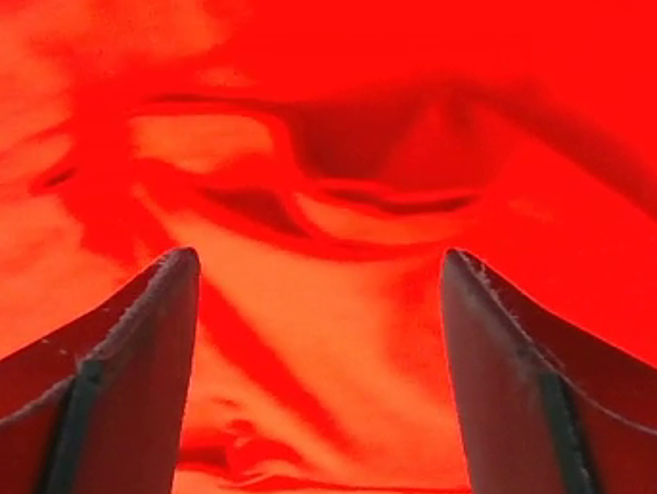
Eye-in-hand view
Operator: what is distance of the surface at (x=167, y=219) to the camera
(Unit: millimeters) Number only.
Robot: 254
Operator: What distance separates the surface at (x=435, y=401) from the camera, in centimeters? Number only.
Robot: 26.2
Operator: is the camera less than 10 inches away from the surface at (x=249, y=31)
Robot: Yes.
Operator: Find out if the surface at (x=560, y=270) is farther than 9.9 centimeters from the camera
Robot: Yes.
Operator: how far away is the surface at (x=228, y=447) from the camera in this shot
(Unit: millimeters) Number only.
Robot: 298
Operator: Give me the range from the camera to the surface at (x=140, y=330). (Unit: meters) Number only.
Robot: 0.105
